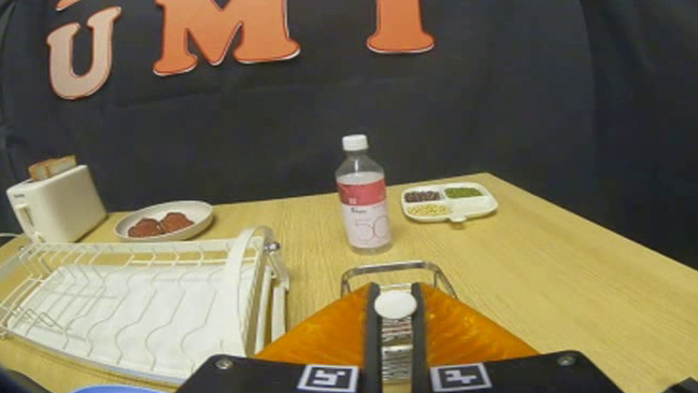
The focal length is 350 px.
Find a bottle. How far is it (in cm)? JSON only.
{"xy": [358, 172], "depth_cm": 43.3}
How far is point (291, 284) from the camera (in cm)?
39.5
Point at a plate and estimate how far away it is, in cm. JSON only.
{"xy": [200, 208], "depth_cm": 61.3}
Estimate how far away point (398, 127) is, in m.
0.767
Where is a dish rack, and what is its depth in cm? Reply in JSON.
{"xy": [139, 307], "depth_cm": 29.7}
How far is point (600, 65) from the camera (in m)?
0.807
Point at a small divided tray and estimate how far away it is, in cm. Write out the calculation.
Pixel: (454, 205)
Endpoints: (400, 202), (496, 202)
Apparent size = 496 − 400 = 96 px
Real size ≈ 16.6 cm
Depth = focal length × real size ÷ apparent size = 350 × 16.6 ÷ 96 = 60.5 cm
